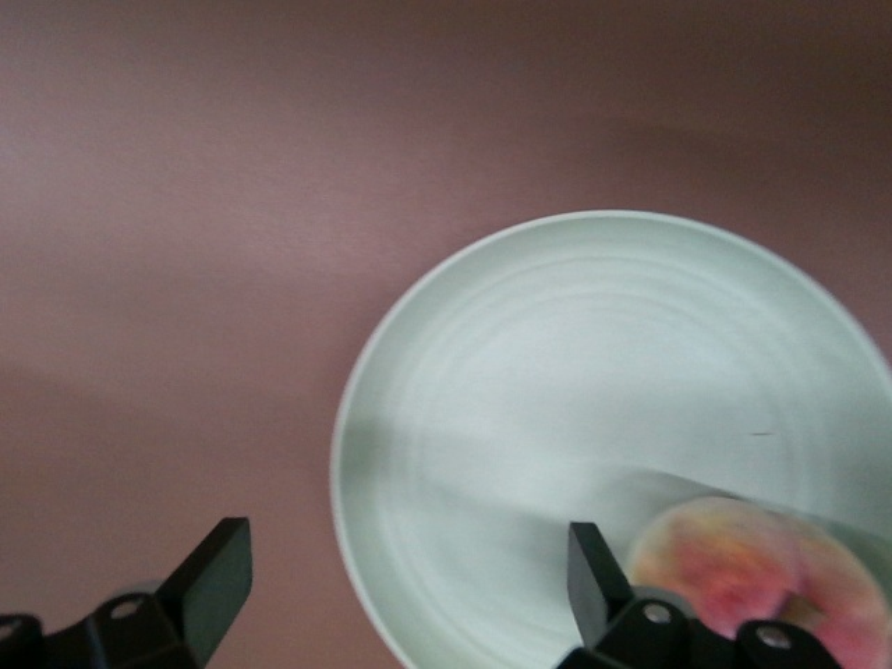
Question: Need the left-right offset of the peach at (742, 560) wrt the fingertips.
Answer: 12.3 cm to the right

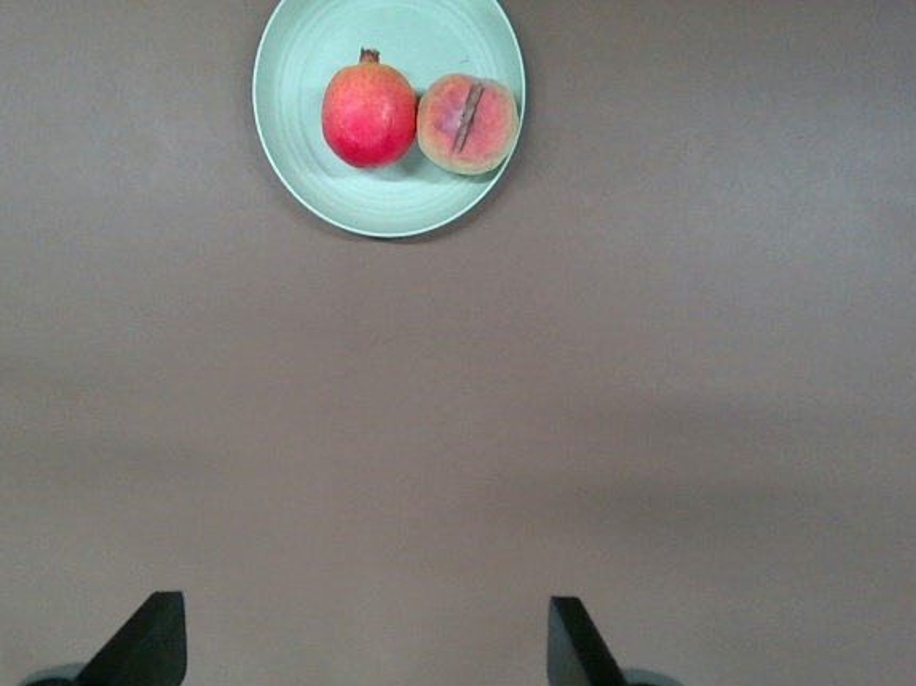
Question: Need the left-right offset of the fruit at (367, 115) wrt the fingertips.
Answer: 2.1 cm to the left

